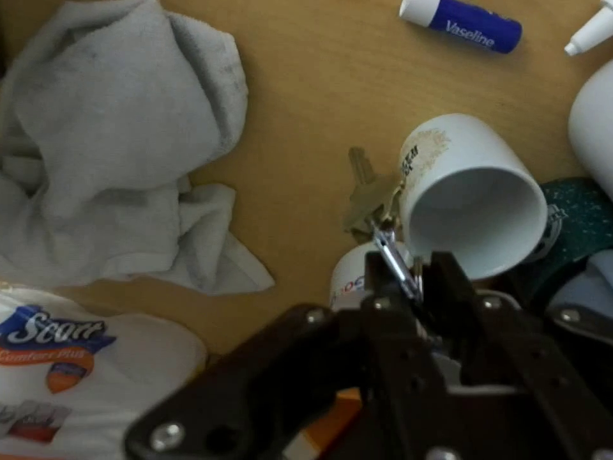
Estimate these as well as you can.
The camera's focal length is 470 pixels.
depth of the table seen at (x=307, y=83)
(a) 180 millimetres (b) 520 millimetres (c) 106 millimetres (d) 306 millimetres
(d) 306 millimetres
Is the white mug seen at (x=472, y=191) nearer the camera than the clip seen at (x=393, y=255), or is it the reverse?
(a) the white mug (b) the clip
(b) the clip
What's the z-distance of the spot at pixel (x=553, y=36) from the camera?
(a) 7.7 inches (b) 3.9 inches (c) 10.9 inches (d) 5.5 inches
(c) 10.9 inches
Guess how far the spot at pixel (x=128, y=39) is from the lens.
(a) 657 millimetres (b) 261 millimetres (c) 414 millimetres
(b) 261 millimetres
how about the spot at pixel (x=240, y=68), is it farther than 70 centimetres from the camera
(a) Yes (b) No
(b) No
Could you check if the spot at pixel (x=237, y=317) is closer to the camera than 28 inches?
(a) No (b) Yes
(b) Yes
